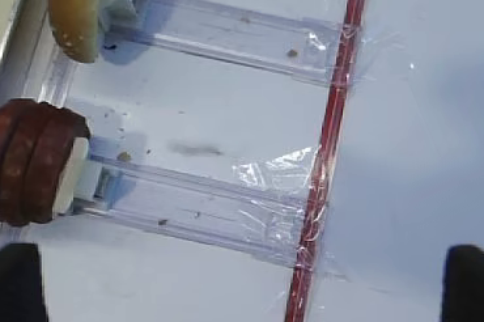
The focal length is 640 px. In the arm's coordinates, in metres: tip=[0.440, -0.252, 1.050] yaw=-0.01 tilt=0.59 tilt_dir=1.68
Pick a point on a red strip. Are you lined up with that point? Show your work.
Red strip: pixel (323, 165)
Where the gripper would land: (273, 266)
Offset right in the picture ≈ 0.030 m
Offset up in the picture ≈ 0.057 m
Picture right, in the arm's axes = (cos(yaw), sin(yaw)) = (cos(-0.01), sin(-0.01)) = (1.000, -0.010)
Picture up, in the arm's axes = (-sin(yaw), cos(yaw)) = (0.010, 1.000)
Move = offset right * picture right + offset up * picture up = 0.030 * (1.000, -0.010) + 0.057 * (0.010, 1.000) = (0.031, 0.057) m
Goal = tip + move = (0.440, -0.252) + (0.031, 0.057) = (0.471, -0.195) m
Distance to move = sqrt(0.031^2 + 0.057^2) = 0.065 m
Lined up (within 0.02 m)? 0.065 >= 0.02, so no
